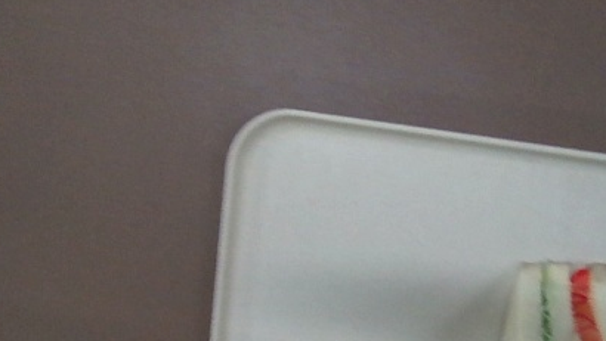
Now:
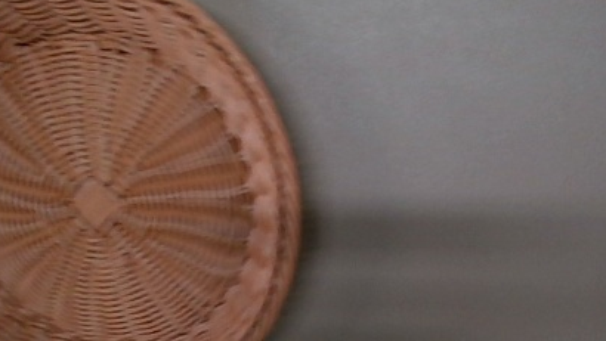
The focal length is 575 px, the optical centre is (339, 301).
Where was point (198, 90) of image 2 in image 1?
out of view
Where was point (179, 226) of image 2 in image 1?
out of view
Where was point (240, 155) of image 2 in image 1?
out of view
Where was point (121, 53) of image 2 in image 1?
out of view
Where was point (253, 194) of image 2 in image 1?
out of view
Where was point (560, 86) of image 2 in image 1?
[115, 29]
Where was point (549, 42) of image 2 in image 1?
out of view
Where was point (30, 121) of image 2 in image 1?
out of view
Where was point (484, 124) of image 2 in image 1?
[37, 62]
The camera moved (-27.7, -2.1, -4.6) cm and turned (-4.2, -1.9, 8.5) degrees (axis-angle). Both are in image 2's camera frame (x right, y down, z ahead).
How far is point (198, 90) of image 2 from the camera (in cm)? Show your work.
Match in image 1: out of view, so can't triangulate
Depth ≈ 37.1 cm
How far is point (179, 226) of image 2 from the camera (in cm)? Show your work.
Match in image 1: out of view, so can't triangulate
Depth ≈ 40.1 cm
